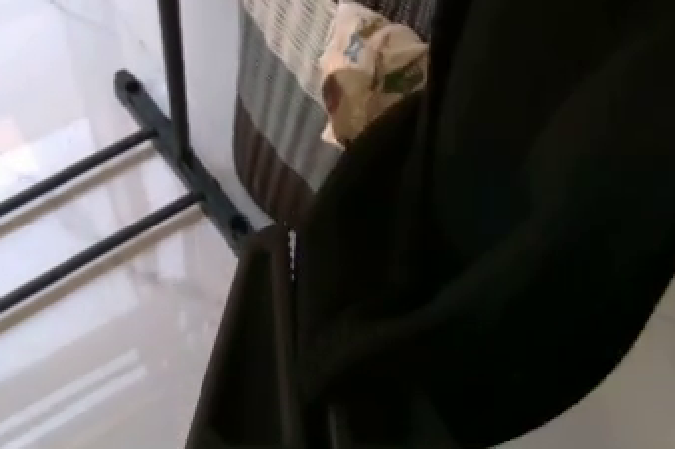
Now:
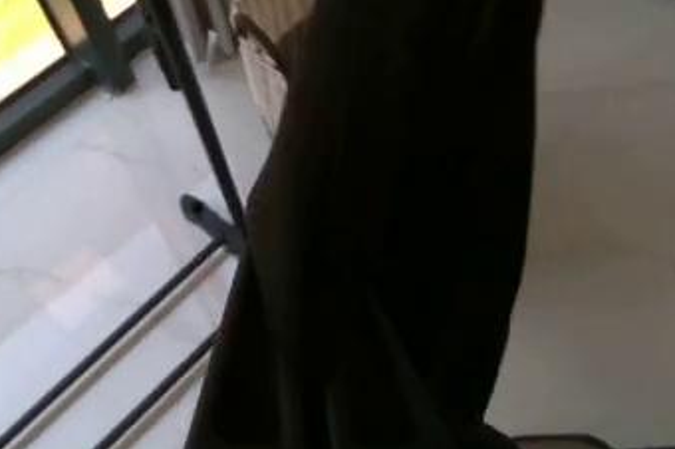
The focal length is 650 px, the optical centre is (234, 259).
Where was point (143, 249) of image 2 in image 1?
[59, 118]
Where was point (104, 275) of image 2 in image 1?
[4, 136]
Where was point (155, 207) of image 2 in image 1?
[86, 75]
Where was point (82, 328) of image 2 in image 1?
out of view
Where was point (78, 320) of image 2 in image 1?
out of view
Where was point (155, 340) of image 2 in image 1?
[46, 226]
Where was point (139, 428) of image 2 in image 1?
[2, 321]
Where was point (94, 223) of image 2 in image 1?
[7, 73]
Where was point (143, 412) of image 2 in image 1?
[11, 304]
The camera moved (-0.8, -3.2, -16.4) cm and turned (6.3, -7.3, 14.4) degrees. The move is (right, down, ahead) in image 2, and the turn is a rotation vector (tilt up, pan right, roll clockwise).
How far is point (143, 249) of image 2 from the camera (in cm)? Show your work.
In image 1: (59, 118)
Lens distortion: small
Corrected for the turn = (59, 118) rotated by (-6.3, 7.3, -14.4) degrees = (127, 229)
Shift in y = 229 - 249 = -20 px
Pixels from centre = 229 - 259 = -30 px
Depth = (focal length * move down - pixels from centre * move ahead) / shift = (650 * (-3.2) - (-30) * (-16.4)) / (-20) = (-2080 - 492) / (-20) = -2572 / (-20) = 128.6 cm
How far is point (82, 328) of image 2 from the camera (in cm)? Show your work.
In image 1: out of view, so can't triangulate
Estimated depth ~ 122.7 cm
